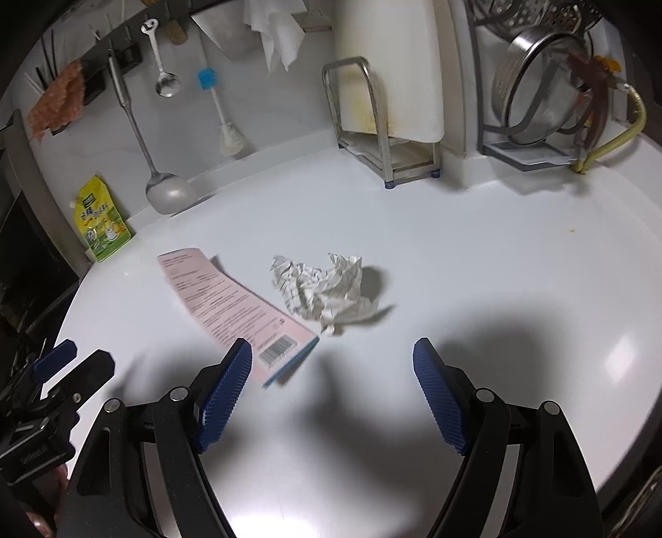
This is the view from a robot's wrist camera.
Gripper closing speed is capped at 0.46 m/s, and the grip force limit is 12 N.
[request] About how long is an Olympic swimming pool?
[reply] 50 metres
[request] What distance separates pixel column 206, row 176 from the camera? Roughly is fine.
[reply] ~424 millimetres
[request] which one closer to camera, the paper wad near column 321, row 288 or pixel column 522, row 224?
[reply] the paper wad near column 321, row 288
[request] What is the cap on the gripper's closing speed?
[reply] 0.46 m/s
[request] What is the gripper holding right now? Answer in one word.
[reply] nothing
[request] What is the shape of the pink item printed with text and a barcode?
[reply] a long, flat strip
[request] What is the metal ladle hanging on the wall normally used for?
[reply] scooping and serving soup
